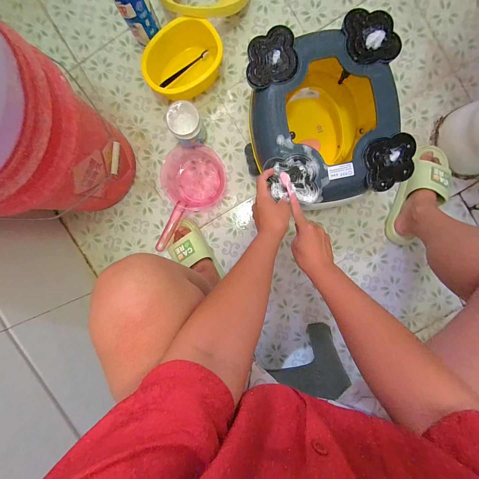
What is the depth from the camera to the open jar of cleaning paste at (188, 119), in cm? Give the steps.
Edge pixels: (185, 100), (185, 144)
True size across the line of sight ≈ 11.5 cm
Size in the image = 144 - 100 = 44 px
Focal length ≈ 240 px
Depth = focal length * true size / size in the image = 240 * 11.5 / 44 = 62.7 cm
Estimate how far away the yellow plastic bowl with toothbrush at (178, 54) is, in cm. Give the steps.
Edge pixels: (181, 16), (181, 100)
True size across the line of sight ≈ 22.3 cm
Size in the image = 100 - 16 = 84 px
Depth = focal length * true size / size in the image = 240 * 22.3 / 84 = 63.7 cm
